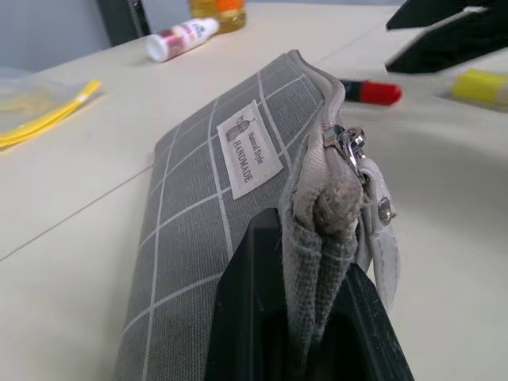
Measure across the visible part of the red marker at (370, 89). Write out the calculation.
Actual size ~ 1.8 cm
Edge pixels: (369, 102), (371, 82)
Size in pixels = sqrt((371 - 369)**2 + (102 - 82)**2) = 20 px
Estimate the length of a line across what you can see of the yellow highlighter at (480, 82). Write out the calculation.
Actual size ~ 2.7 cm
Edge pixels: (478, 100), (483, 70)
Size in pixels = sqrt((483 - 478)**2 + (100 - 70)**2) = 30 px
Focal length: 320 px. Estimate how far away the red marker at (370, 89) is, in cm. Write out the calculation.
Distance = focal length * actual size / size in pixels = 320 * 1.8 / 20 = 28.8 cm
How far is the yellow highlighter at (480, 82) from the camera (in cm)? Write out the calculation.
Distance = focal length * actual size / size in pixels = 320 * 2.7 / 30 = 28.8 cm
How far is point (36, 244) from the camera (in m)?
0.21
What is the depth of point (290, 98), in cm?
15.4
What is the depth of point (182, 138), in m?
0.22
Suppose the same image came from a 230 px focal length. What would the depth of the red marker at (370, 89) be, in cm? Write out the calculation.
Distance = focal length * actual size / size in pixels = 230 * 1.8 / 20 = 20.7 cm
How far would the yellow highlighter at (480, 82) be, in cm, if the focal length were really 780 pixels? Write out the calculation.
Distance = focal length * actual size / size in pixels = 780 * 2.7 / 30 = 70.2 cm
